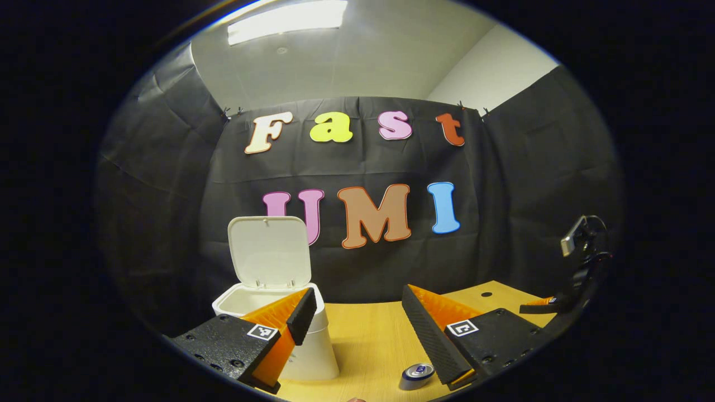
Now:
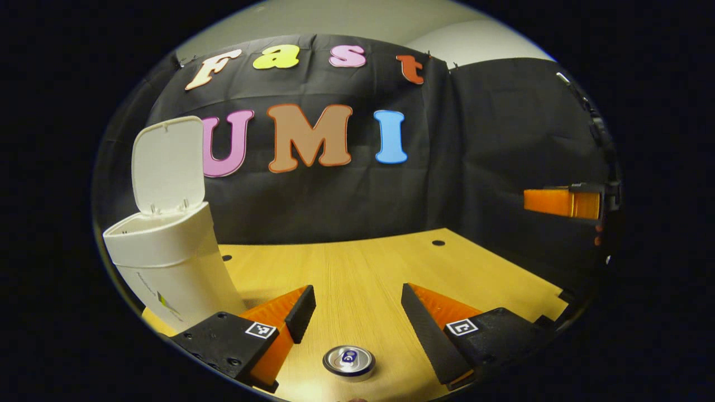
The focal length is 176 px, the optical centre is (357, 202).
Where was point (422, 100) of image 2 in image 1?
[466, 163]
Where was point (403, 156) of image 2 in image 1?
[456, 225]
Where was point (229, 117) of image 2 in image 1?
[300, 195]
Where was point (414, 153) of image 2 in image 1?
[465, 219]
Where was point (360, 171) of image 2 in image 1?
[419, 242]
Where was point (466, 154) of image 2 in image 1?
[509, 210]
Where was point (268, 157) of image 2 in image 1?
[341, 235]
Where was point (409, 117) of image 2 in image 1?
[457, 184]
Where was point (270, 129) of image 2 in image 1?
[340, 209]
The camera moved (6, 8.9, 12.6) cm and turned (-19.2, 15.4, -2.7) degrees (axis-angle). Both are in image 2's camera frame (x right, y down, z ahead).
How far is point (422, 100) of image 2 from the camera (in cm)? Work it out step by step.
Same point in image 1: (466, 163)
Lens distortion: too large to triangulate
Depth ~ 67.2 cm
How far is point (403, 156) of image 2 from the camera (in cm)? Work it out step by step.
Same point in image 1: (456, 225)
Lens distortion: too large to triangulate
Depth ~ 71.7 cm
